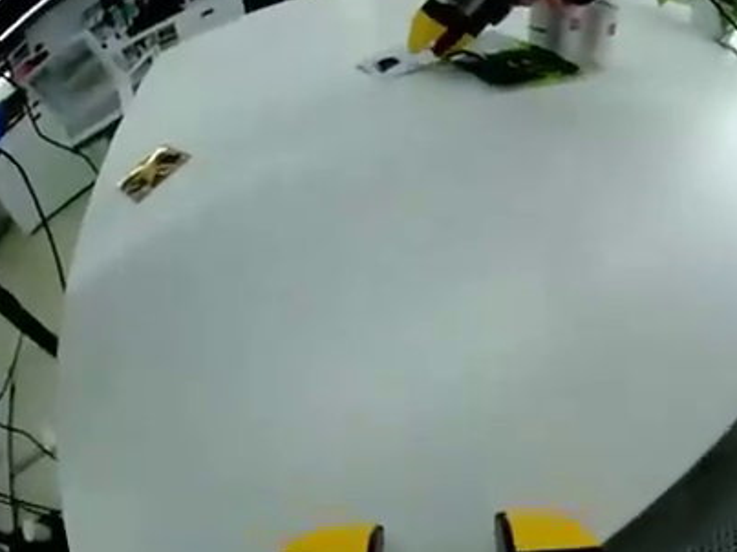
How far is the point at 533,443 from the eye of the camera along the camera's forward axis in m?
0.126

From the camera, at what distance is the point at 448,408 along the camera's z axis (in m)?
0.142

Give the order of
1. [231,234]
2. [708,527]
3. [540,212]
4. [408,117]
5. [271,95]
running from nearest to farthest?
[708,527] < [540,212] < [231,234] < [408,117] < [271,95]

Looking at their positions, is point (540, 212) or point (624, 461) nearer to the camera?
point (624, 461)

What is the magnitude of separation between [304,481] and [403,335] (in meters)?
0.074

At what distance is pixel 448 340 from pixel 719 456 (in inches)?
5.35

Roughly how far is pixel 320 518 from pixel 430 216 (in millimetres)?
157

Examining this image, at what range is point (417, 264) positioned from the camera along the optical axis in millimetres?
188

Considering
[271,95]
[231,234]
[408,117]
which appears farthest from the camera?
[271,95]

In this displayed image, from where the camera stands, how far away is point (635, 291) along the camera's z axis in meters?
0.159

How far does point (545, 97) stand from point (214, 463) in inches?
13.74

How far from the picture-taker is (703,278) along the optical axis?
156 mm

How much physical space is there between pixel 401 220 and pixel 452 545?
160 millimetres

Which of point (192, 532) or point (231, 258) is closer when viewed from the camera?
point (192, 532)

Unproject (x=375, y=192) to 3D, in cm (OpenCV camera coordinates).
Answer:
(0.3, -4.9, 22.8)

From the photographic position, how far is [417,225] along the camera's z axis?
20.5 cm

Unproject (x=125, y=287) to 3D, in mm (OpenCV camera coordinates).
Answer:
(-164, 0, 223)

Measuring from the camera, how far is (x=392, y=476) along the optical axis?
12.9 cm

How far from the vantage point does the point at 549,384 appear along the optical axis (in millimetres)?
139

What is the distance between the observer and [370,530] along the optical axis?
89 mm

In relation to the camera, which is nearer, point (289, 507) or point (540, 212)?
point (289, 507)

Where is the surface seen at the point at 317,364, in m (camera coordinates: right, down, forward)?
(-0.023, 0.037, 0.164)

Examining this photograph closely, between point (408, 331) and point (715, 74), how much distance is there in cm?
68.1
